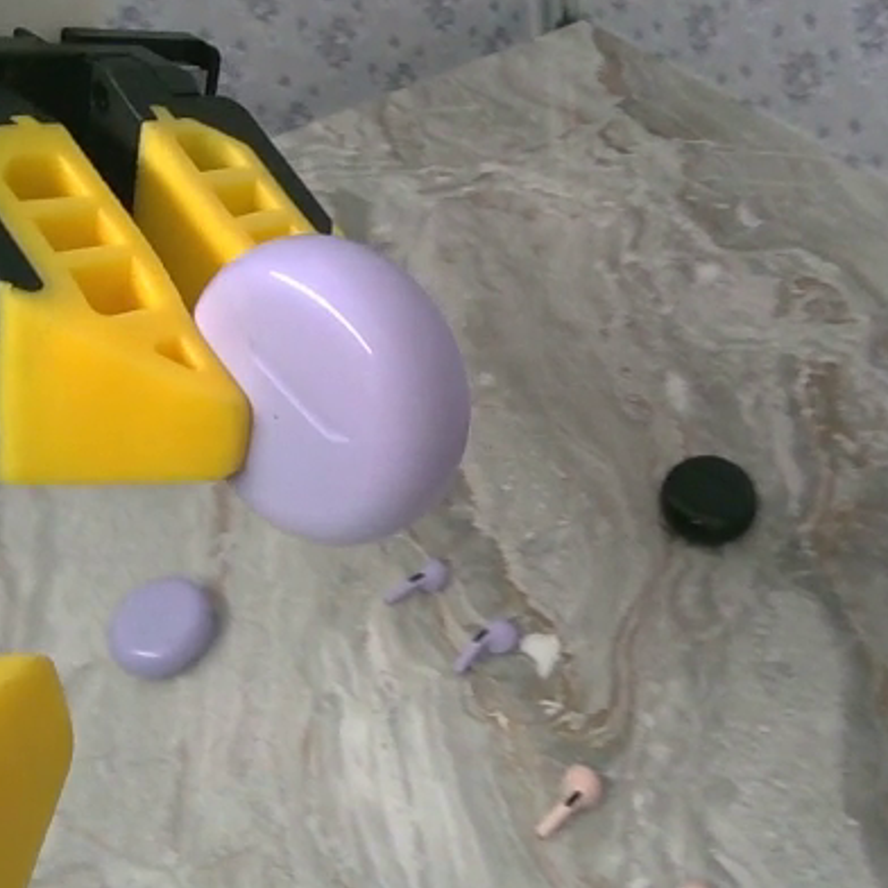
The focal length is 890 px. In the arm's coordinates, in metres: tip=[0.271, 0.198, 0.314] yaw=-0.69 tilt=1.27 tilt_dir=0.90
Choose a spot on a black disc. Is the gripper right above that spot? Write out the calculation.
Black disc: at (707, 501)
Going straight down, the gripper lands: below the image
Error right in the image ~ 0.088 m
Error up in the image ~ 0.228 m
Image right, in the arm's axes = (cos(yaw), sin(yaw)) = (cos(-0.69), sin(-0.69)) = (0.771, -0.637)
Image up, in the arm's axes = (-sin(yaw), cos(yaw)) = (0.637, 0.771)
Move = error right * image right + error up * image up = 0.088 * (0.771, -0.637) + 0.228 * (0.637, 0.771) = (0.213, 0.120) m
Target = tip + move = (0.271, 0.198) + (0.213, 0.120) = (0.484, 0.318) m
Distance to move = sqrt(0.213**2 + 0.120**2) = 0.244 m
Lined up (within 0.02 m)? 0.244 >= 0.02, so no
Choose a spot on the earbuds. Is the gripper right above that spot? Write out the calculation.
Earbuds: at (490, 644)
Going straight down, the gripper lands: below the image
Error right in the image ~ -0.023 m
Error up in the image ~ 0.166 m
Image right, in the arm's axes = (cos(yaw), sin(yaw)) = (cos(-0.69), sin(-0.69)) = (0.771, -0.637)
Image up, in the arm's axes = (-sin(yaw), cos(yaw)) = (0.637, 0.771)
Move = error right * image right + error up * image up = -0.023 * (0.771, -0.637) + 0.166 * (0.637, 0.771) = (0.088, 0.143) m
Target = tip + move = (0.271, 0.198) + (0.088, 0.143) = (0.359, 0.341) m
Distance to move = sqrt(0.088**2 + 0.143**2) = 0.168 m
Lined up (within 0.02 m)? 0.168 >= 0.02, so no
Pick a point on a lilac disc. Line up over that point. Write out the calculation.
Lilac disc: at (166, 626)
Going straight down, the gripper lands: below the image
Error right in the image ~ -0.177 m
Error up in the image ~ 0.178 m
Image right, in the arm's axes = (cos(yaw), sin(yaw)) = (cos(-0.69), sin(-0.69)) = (0.771, -0.637)
Image up, in the arm's axes = (-sin(yaw), cos(yaw)) = (0.637, 0.771)
Move = error right * image right + error up * image up = -0.177 * (0.771, -0.637) + 0.178 * (0.637, 0.771) = (-0.023, 0.250) m
Target = tip + move = (0.271, 0.198) + (-0.023, 0.250) = (0.248, 0.448) m
Distance to move = sqrt((-0.023)**2 + 0.250**2) = 0.251 m
Lined up before moving (within 0.02 m)? 0.251 >= 0.02, so no
